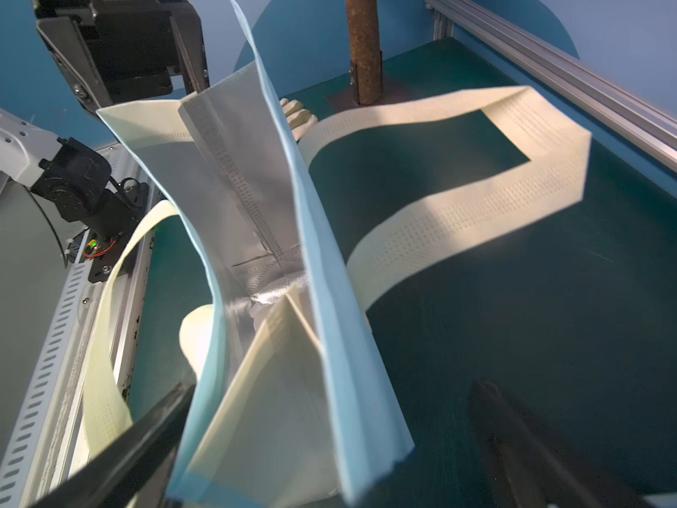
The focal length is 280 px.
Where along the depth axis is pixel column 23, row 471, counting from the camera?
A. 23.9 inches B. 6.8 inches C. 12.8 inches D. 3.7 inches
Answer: C. 12.8 inches
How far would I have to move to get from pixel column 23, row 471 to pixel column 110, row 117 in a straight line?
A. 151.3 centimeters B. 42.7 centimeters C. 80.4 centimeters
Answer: B. 42.7 centimeters
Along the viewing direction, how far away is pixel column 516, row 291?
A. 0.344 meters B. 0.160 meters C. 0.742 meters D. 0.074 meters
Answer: A. 0.344 meters
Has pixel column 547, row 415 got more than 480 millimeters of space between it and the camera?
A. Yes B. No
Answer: B. No
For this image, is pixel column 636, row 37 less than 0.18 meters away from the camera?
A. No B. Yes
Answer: A. No
